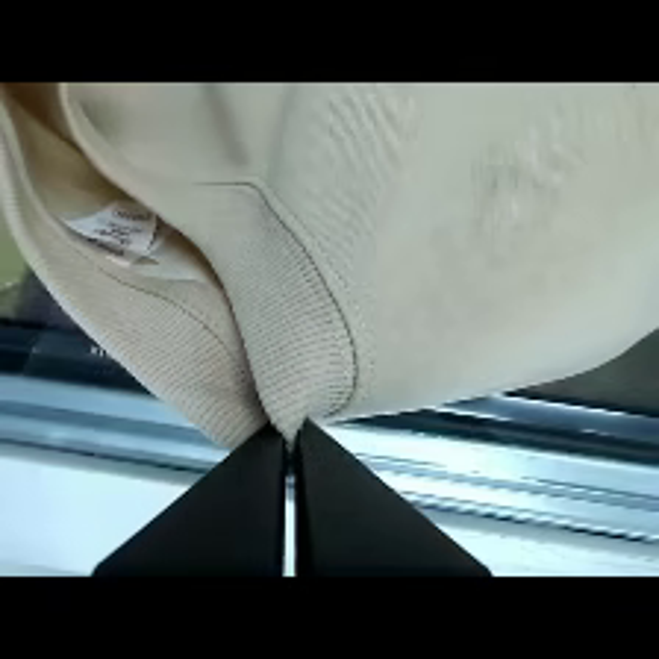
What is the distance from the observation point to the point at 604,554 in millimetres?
330

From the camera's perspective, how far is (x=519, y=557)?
336 millimetres

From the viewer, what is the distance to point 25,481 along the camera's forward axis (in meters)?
0.362

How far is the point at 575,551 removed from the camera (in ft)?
1.088

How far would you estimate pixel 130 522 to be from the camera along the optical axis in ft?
1.172

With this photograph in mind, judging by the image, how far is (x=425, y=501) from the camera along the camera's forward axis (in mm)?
337
